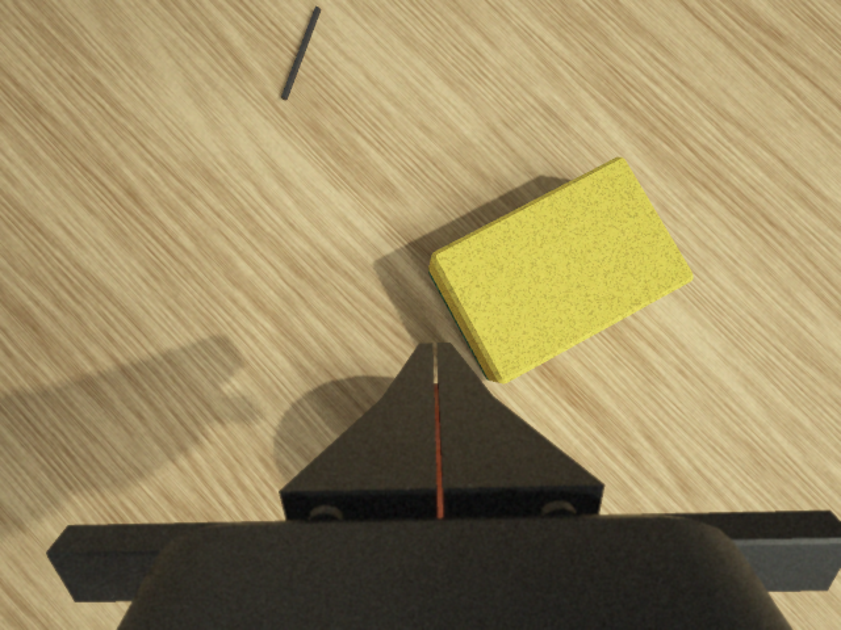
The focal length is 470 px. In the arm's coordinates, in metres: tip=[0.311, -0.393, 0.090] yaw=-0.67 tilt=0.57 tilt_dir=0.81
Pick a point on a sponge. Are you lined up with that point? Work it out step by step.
Sponge: pixel (557, 271)
Going straight down, the gripper lands at: (422, 364)
Offset right in the picture ≈ 0.058 m
Offset up in the picture ≈ 0.038 m
Picture right, in the arm's axes = (cos(yaw), sin(yaw)) = (cos(-0.67), sin(-0.67)) = (0.784, -0.621)
Picture up, in the arm's axes = (-sin(yaw), cos(yaw)) = (0.621, 0.784)
Move = offset right × picture right + offset up × picture up = 0.058 × (0.784, -0.621) + 0.038 × (0.621, 0.784) = (0.069, -0.006) m
Goal = tip + move = (0.311, -0.393) + (0.069, -0.006) = (0.380, -0.399) m
Distance to move = √(0.069² + (-0.006)²) = 0.069 m
Lined up (within 0.02 m)? 0.069 ≥ 0.02, so no
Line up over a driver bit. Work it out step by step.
Driver bit: pixel (301, 53)
Going straight down, the gripper lands at: (422, 364)
Offset right in the picture ≈ -0.057 m
Offset up in the picture ≈ 0.159 m
Picture right, in the arm's axes = (cos(yaw), sin(yaw)) = (cos(-0.67), sin(-0.67)) = (0.784, -0.621)
Picture up, in the arm's axes = (-sin(yaw), cos(yaw)) = (0.621, 0.784)
Move = offset right × picture right + offset up × picture up = -0.057 × (0.784, -0.621) + 0.159 × (0.621, 0.784) = (0.054, 0.160) m
Goal = tip + move = (0.311, -0.393) + (0.054, 0.160) = (0.365, -0.233) m
Distance to move = √(0.054² + 0.160²) = 0.169 m
Lined up before moving (within 0.02 m)? 0.169 ≥ 0.02, so no
